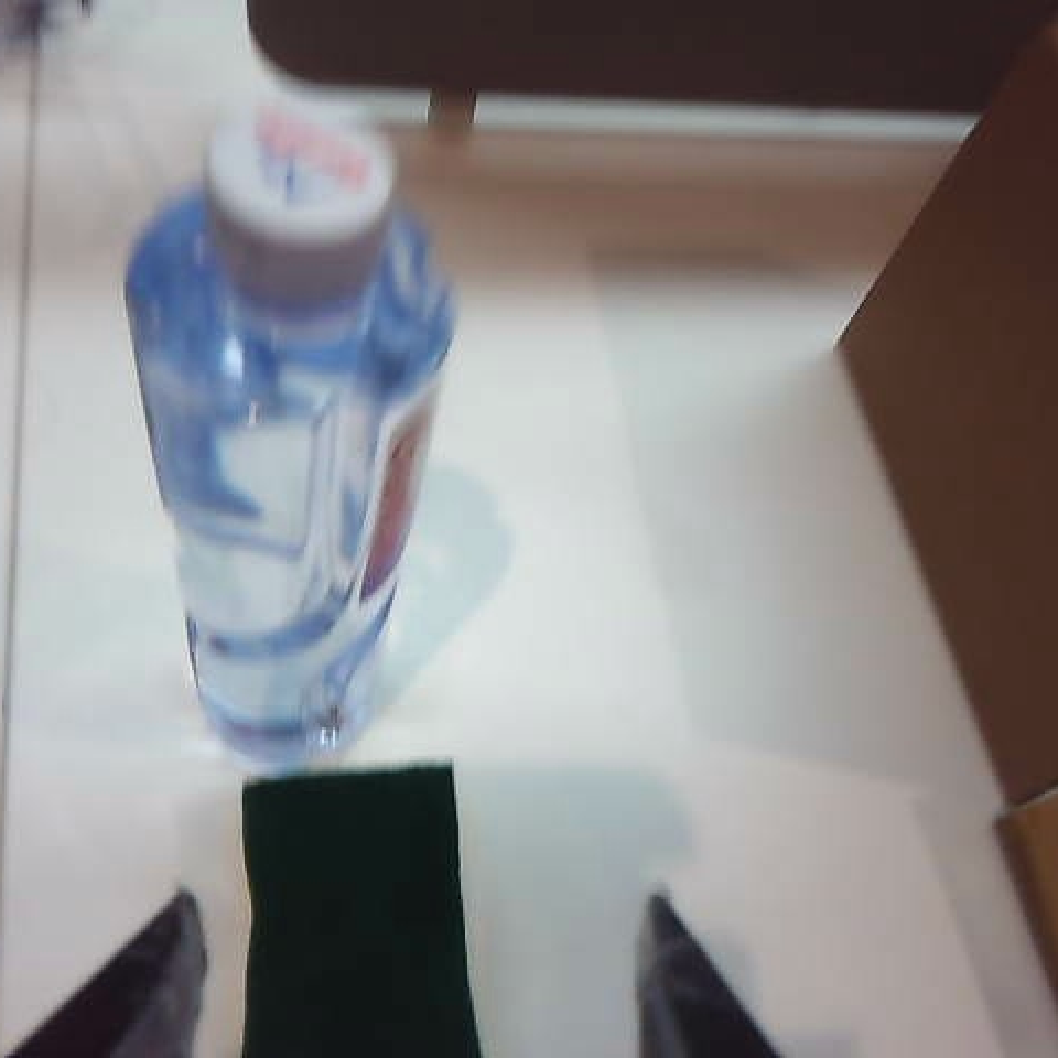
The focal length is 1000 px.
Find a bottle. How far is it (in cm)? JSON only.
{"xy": [289, 314], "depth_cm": 16.4}
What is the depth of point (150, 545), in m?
0.38
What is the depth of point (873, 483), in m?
0.46
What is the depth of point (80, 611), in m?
0.36
